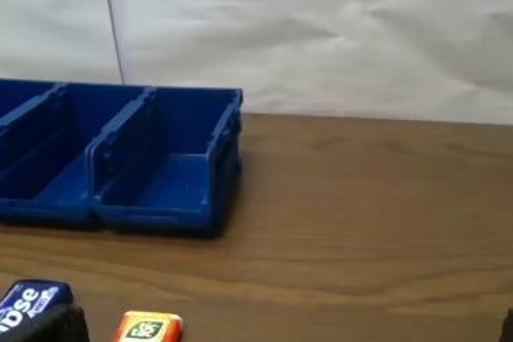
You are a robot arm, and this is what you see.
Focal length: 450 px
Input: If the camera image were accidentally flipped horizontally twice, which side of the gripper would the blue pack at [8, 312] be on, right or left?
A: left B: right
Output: A
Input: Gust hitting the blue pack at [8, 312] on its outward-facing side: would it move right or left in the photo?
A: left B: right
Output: B
